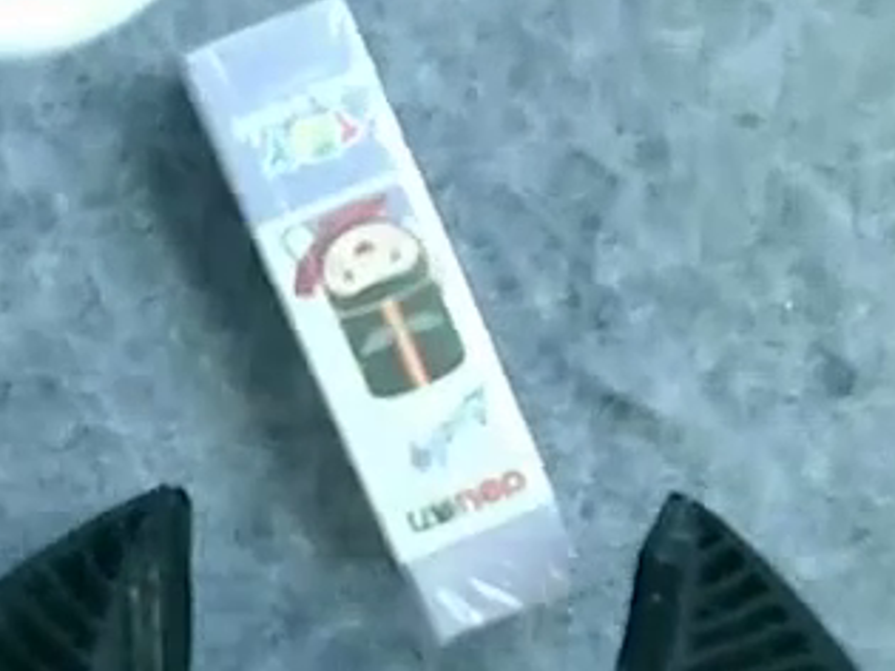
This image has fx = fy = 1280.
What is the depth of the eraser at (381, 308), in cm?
12.0
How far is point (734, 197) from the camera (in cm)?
13.6
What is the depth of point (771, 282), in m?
0.136
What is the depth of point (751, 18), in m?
0.135
